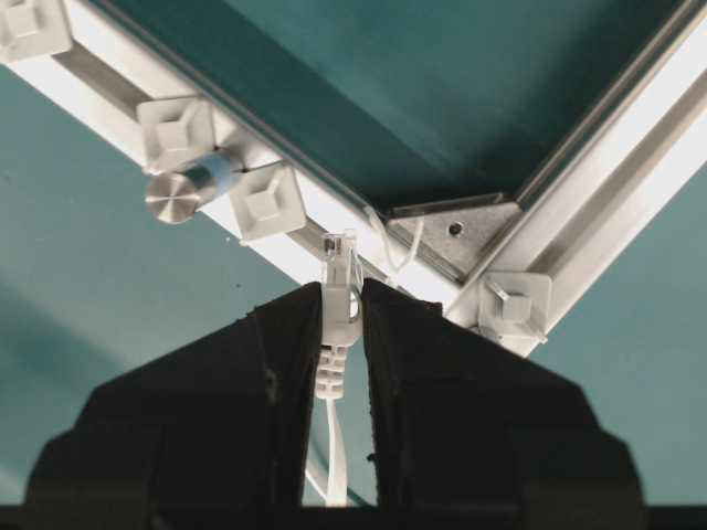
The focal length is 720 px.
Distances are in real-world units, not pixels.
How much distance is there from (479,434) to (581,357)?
0.184 m

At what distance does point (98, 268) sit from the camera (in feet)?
0.827

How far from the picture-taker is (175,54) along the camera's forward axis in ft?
0.729

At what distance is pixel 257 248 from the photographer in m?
0.218

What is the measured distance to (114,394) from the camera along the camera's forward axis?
0.270 feet

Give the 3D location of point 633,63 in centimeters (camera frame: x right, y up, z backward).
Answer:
(8.6, 6.4, -21.6)

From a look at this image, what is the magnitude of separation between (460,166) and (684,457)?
133 mm

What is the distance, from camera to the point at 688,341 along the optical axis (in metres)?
0.245

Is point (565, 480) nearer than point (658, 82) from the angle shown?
Yes

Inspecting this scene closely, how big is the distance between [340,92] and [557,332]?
0.110 metres

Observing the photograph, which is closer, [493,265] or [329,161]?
[493,265]

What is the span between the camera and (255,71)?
0.231m

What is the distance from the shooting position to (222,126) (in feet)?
0.675

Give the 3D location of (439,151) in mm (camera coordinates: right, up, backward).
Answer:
(29, 40, -233)

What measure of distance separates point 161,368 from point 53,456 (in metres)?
0.021

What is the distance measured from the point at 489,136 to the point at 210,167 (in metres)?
0.097

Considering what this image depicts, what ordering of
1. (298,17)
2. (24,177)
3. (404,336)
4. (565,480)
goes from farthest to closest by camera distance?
(24,177) > (298,17) > (404,336) > (565,480)

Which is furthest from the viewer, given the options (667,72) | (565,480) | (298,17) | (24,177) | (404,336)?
(24,177)

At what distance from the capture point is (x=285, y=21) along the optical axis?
0.743 ft

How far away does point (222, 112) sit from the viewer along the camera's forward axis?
20.5cm

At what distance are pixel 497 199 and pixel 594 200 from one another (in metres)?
0.029

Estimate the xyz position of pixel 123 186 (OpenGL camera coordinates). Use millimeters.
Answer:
(-77, 30, -245)

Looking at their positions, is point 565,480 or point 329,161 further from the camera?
point 329,161
